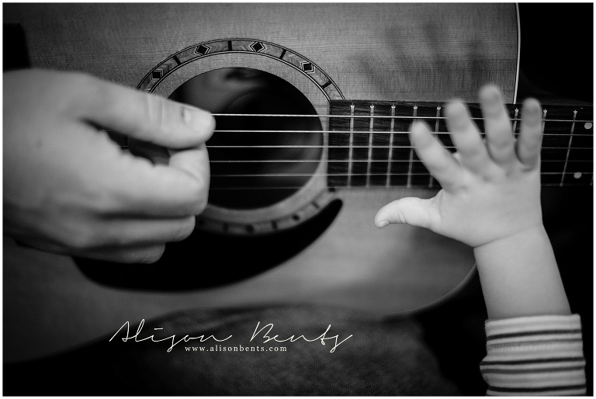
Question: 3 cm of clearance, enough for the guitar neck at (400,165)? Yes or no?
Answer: no

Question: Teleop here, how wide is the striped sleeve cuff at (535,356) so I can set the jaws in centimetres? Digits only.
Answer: 5.0

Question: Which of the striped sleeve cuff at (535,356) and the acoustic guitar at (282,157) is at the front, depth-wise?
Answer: striped sleeve cuff

